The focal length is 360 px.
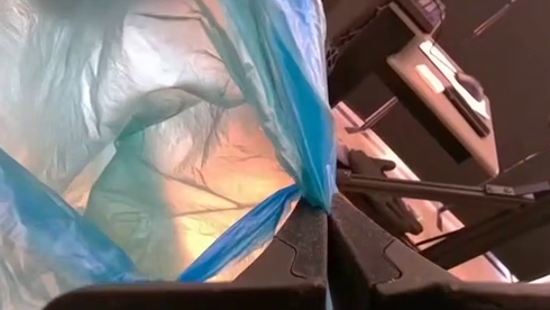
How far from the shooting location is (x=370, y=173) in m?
0.630

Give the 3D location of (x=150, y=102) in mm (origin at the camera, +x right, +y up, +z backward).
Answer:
(-62, 26, -186)

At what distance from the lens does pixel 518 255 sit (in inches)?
102.27

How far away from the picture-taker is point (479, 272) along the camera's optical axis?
2.517 m

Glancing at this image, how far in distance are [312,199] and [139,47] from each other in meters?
0.129

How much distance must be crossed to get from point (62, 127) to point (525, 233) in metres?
0.544

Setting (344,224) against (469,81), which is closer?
(344,224)

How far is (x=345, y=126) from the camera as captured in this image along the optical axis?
8.217 feet

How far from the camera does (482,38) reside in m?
2.050

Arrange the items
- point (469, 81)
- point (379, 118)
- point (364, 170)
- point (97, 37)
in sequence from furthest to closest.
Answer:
point (379, 118) > point (469, 81) > point (364, 170) > point (97, 37)

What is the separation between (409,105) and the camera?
2.652 ft

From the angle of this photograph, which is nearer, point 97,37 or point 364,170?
point 97,37

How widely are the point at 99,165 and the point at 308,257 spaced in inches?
6.45

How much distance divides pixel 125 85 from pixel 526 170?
8.959ft

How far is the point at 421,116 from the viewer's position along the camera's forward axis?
80.2 cm

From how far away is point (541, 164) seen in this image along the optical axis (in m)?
2.241

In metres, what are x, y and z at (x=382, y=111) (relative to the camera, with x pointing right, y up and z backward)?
(0.759, 0.306, -2.525)

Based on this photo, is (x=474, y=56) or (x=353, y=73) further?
(x=474, y=56)

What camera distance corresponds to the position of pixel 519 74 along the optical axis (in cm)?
205.2

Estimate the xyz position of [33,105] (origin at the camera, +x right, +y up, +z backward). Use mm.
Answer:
(-127, 26, -195)

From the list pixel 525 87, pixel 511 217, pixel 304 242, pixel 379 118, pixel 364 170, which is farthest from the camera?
pixel 379 118

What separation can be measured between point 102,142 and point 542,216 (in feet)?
1.686
